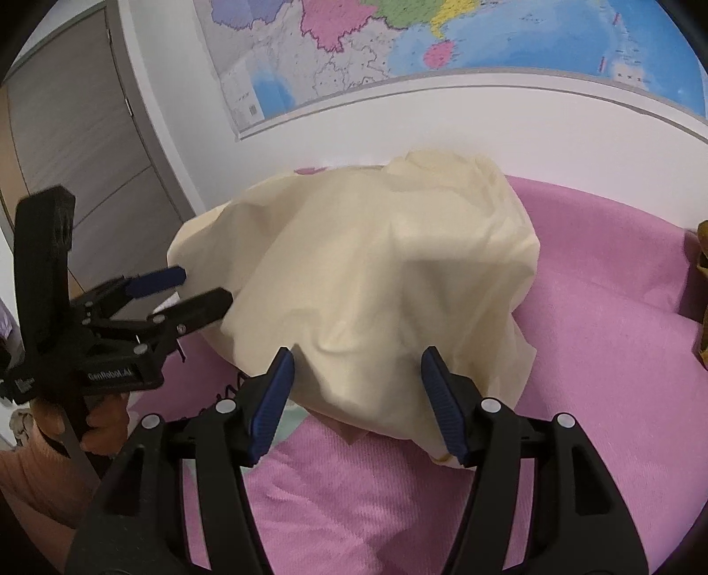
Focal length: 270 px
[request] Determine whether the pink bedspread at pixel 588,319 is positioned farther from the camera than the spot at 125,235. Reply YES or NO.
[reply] NO
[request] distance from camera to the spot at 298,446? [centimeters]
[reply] 14 cm
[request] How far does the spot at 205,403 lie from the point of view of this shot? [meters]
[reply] 0.19 m
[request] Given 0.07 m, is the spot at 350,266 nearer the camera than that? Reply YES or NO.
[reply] NO
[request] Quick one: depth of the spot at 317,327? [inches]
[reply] 5 in
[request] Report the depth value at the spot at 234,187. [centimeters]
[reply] 71 cm
